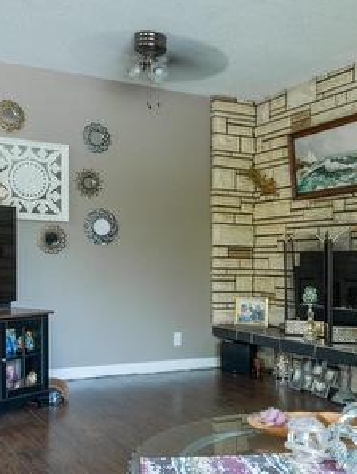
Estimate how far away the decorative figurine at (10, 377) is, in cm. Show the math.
Edges: (11, 361), (11, 390)
Physical size ≈ 19.4 cm
Size in the image = 390 − 361 = 29 px
Focal length ≈ 560 px
Distance from the camera = focal length × physical size / size in the image = 560 × 19.4 / 29 = 374.6 cm
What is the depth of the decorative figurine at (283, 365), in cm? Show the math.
Edges: (285, 353), (280, 382)
Physical size ≈ 25.1 cm
Size in the image = √((285 − 280)² + (382 − 353)²) = 29 px
Distance from the camera = focal length × physical size / size in the image = 560 × 25.1 / 29 = 484.7 cm
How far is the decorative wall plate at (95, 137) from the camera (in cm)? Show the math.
Edges: (96, 122), (96, 153)
Physical size ≈ 27.0 cm
Size in the image = 153 − 122 = 31 px
Distance from the camera = focal length × physical size / size in the image = 560 × 27.0 / 31 = 487.7 cm
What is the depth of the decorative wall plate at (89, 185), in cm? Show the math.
Edges: (89, 168), (89, 198)
Physical size ≈ 24.9 cm
Size in the image = 198 − 168 = 30 px
Distance from the camera = focal length × physical size / size in the image = 560 × 24.9 / 30 = 464.8 cm
